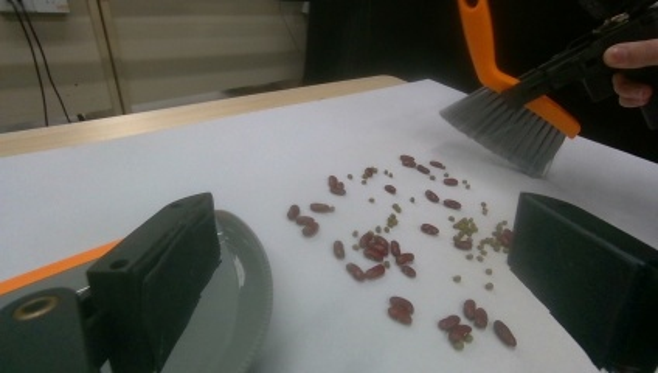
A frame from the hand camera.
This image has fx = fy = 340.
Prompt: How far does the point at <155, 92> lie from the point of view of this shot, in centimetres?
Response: 137.6

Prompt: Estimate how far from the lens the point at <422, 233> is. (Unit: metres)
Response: 0.280

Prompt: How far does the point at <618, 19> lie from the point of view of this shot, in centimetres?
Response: 30.0

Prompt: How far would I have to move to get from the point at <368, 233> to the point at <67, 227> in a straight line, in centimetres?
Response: 21.9

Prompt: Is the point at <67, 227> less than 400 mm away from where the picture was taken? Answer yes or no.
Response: yes

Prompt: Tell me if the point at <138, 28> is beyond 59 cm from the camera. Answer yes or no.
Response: yes

